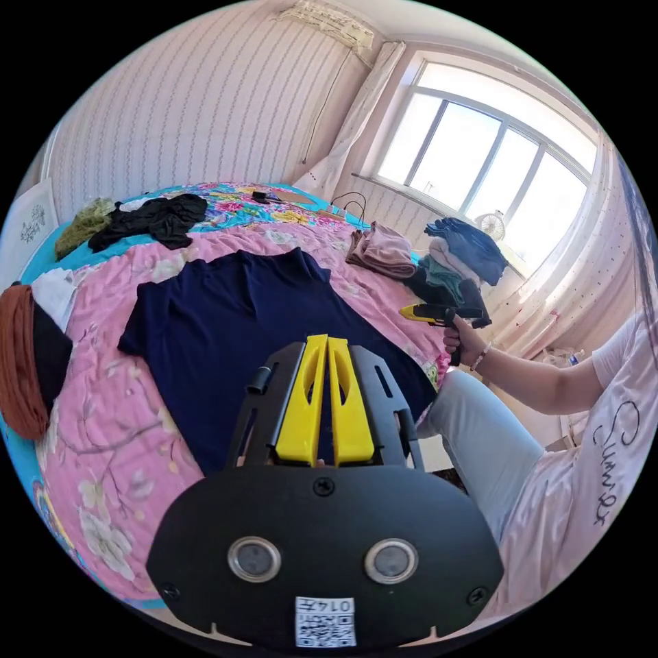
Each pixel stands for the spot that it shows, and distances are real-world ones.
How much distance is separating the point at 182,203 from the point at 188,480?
1019mm

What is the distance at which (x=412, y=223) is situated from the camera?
5.063 ft

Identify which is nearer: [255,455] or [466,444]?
[255,455]

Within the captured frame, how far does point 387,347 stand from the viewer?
454 millimetres

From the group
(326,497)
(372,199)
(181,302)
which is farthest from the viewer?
(372,199)

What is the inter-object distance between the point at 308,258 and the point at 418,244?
1.483 metres

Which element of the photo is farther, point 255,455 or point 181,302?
point 181,302

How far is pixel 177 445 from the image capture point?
19.0 centimetres

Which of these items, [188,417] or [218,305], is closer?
[188,417]

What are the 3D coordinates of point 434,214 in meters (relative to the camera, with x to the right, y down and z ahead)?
(0.917, -1.076, 1.376)

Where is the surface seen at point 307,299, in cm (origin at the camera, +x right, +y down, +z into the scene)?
(-6.1, -9.1, 48.1)

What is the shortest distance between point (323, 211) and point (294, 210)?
0.670 feet

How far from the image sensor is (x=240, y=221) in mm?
723

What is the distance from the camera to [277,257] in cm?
55.3

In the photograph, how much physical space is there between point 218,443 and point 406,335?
49.8 cm

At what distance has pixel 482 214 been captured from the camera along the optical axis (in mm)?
1179

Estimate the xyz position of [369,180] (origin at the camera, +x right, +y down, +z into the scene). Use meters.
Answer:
(0.391, -1.604, 1.595)

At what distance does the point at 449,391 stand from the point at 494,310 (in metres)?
1.329

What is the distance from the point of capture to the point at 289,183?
1.654 meters

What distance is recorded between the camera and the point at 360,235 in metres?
0.907

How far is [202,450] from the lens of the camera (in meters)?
0.199

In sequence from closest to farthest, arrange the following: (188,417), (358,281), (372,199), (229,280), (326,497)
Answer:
(326,497)
(188,417)
(229,280)
(358,281)
(372,199)

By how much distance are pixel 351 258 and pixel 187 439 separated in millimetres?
751
